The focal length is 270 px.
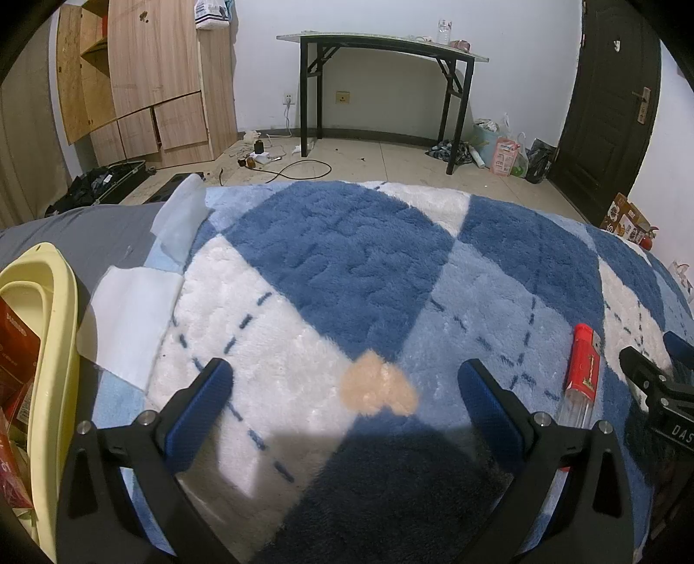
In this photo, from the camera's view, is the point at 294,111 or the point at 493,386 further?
the point at 294,111

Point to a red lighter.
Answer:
[584, 369]

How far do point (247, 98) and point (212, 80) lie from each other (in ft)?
1.18

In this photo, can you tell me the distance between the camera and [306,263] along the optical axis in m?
0.14

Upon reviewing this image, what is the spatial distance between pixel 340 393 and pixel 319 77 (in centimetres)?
173.5

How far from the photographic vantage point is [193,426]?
7.0 cm

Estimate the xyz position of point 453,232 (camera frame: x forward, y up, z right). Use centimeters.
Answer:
(15.6, 3.3, 6.8)

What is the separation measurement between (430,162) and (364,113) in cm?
54.1

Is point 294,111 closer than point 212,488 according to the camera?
No

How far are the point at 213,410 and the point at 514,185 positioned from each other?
176.9 centimetres

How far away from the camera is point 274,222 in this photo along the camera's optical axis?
0.529ft

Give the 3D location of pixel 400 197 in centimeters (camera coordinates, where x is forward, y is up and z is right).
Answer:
(17.6, 6.1, 3.9)

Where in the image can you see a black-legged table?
[384, 42]

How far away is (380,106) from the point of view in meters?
1.41

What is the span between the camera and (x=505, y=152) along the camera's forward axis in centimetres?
129.0

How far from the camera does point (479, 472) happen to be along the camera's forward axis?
7.7 cm

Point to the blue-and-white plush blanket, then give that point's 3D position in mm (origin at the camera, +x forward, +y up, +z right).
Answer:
(338, 260), at (143, 13, -3)

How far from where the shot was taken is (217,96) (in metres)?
1.15

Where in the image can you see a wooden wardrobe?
[143,78]

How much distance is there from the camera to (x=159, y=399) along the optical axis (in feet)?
0.31

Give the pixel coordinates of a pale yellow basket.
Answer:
[48,347]

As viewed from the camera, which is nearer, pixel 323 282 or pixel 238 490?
pixel 238 490
